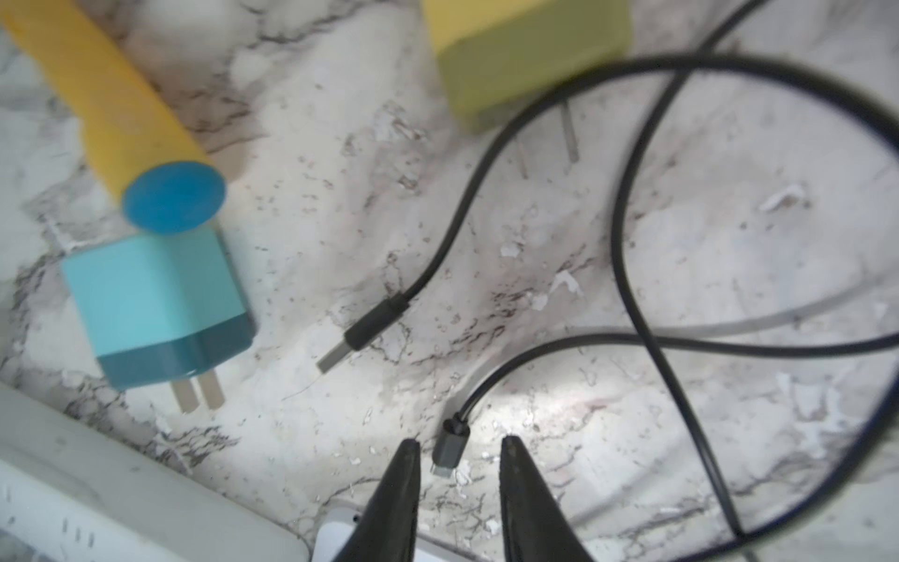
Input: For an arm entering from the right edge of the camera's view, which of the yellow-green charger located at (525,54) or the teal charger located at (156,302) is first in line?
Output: The yellow-green charger
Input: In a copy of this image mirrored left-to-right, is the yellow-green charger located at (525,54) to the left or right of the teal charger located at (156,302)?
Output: Left
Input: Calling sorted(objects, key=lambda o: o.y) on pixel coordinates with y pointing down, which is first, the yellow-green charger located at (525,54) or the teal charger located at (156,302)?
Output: The yellow-green charger
